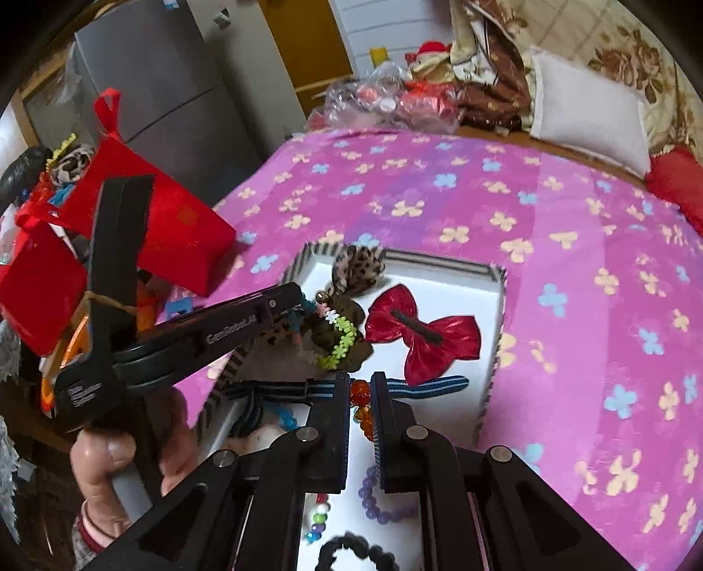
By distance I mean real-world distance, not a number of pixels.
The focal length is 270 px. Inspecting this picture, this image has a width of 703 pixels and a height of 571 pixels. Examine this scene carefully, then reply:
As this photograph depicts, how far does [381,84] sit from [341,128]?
23.9cm

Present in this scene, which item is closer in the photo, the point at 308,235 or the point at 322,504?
the point at 322,504

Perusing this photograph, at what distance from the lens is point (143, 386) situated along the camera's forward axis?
7.8cm

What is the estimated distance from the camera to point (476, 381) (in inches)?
8.04

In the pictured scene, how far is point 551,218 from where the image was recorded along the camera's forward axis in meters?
0.287

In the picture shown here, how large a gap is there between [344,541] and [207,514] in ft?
0.544

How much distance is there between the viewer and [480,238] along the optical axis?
0.971ft

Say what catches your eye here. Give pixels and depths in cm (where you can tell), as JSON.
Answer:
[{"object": "red bow", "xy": [422, 334], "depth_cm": 22.8}, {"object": "striped tray", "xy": [491, 350]}]

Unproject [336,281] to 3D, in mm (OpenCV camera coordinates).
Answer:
(-17, -29, 261)

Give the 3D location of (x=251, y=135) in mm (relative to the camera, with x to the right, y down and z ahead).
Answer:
(-610, -1049, 1285)

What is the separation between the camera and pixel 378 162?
47.8 cm

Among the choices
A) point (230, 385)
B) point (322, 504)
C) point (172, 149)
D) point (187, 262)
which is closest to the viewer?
point (322, 504)

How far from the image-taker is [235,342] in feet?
0.363

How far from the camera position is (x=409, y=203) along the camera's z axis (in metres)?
0.368

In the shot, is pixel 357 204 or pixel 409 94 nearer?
pixel 357 204

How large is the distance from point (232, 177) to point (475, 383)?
1.313 meters

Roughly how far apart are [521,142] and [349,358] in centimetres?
71.4

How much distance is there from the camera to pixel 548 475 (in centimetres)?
14.2
